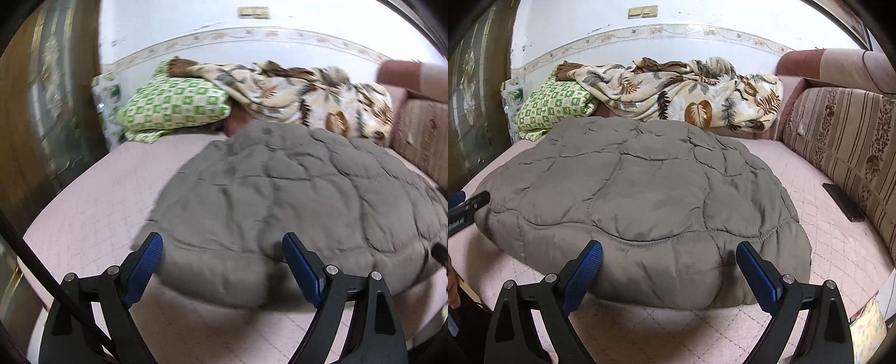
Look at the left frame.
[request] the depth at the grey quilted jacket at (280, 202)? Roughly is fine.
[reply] 0.15 metres.
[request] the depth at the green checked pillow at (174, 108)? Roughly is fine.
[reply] 0.60 metres.
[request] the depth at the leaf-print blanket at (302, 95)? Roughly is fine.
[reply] 0.58 metres.
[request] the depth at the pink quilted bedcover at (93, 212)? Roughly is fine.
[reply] 0.30 metres.
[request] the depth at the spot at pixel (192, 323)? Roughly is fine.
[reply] 0.13 metres.
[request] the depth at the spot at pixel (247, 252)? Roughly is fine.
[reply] 0.13 metres.
